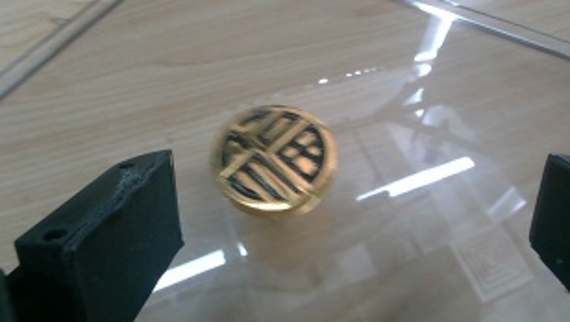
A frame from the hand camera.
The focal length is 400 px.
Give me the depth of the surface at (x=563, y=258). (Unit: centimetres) about 8.2 cm
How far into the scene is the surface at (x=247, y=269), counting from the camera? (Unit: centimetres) about 12.6 cm
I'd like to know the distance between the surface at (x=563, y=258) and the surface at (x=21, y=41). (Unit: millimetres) about 220 mm
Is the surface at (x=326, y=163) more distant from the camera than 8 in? no
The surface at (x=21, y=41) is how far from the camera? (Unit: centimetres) about 18.8 cm
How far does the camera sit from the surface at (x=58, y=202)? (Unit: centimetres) about 14.3 cm
